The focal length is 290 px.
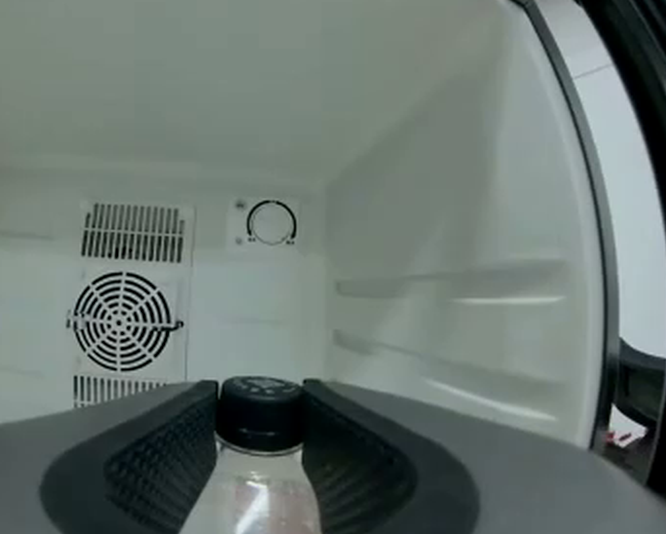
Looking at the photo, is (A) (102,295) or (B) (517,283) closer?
(B) (517,283)

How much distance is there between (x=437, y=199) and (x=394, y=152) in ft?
0.152

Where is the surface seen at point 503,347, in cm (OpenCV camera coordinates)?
(7.2, 3.4, 12.1)

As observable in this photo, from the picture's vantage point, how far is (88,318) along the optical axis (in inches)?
7.11

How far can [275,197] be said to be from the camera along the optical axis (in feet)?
0.791

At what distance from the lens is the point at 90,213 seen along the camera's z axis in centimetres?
18.6

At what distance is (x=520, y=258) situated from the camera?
11.3 cm

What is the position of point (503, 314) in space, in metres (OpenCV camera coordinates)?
(0.072, 0.021, 0.122)

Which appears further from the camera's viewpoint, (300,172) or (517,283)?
(300,172)

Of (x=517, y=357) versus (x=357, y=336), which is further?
(x=357, y=336)

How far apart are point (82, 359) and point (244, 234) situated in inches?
6.75

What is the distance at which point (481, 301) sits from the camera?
0.431 feet

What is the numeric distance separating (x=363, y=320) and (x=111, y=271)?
0.198 metres

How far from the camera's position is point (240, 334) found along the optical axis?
0.742ft

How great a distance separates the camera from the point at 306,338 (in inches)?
9.71

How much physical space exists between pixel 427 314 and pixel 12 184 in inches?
13.24

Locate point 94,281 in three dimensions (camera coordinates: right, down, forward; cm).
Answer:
(-18.6, 1.7, 18.5)

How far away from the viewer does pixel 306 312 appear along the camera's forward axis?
0.247m

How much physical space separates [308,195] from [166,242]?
0.418 feet

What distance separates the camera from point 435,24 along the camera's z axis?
10.4cm

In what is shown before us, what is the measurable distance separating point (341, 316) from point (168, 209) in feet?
0.543
